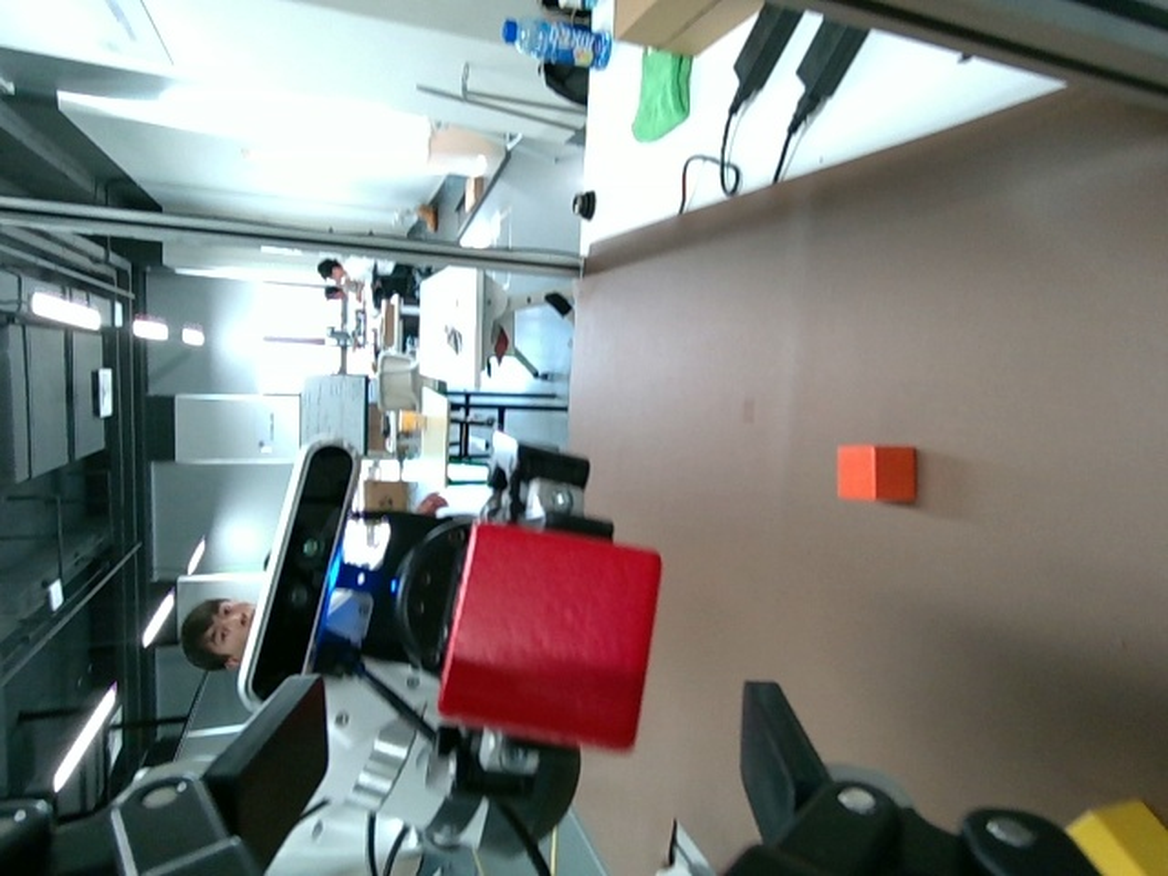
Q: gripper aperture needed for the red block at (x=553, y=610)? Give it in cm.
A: 5.0 centimetres
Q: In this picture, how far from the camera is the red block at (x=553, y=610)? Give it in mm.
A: 179 millimetres
